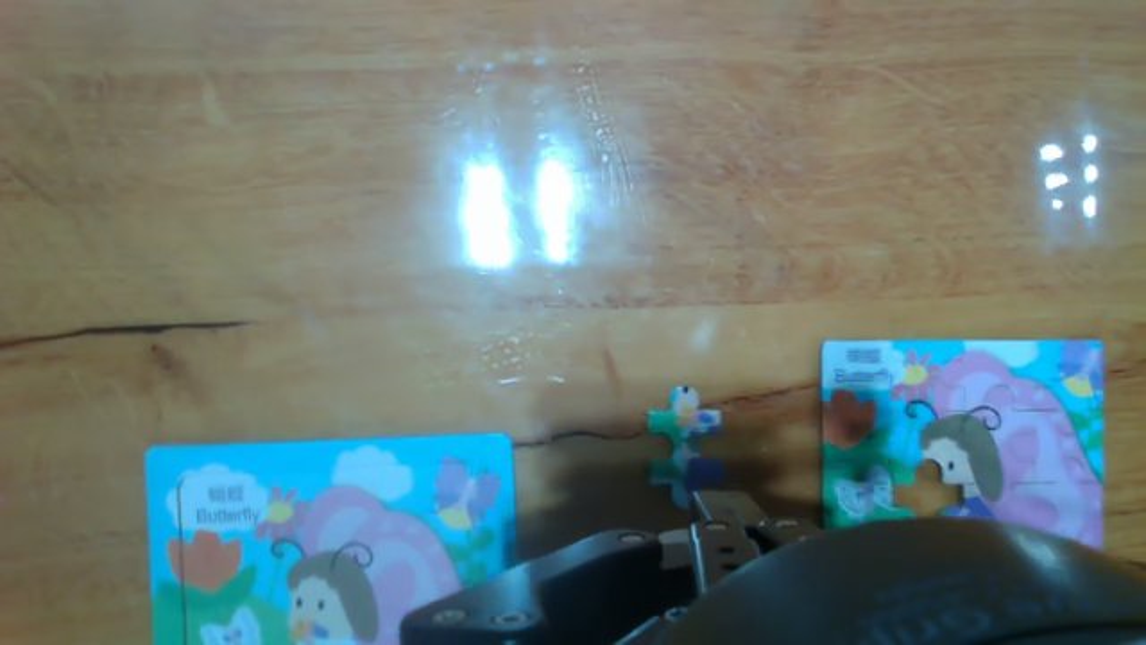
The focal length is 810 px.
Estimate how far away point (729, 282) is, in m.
0.343
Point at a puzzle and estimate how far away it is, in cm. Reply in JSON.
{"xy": [976, 405], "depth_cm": 34.4}
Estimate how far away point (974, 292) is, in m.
0.347
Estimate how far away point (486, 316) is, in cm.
33.9
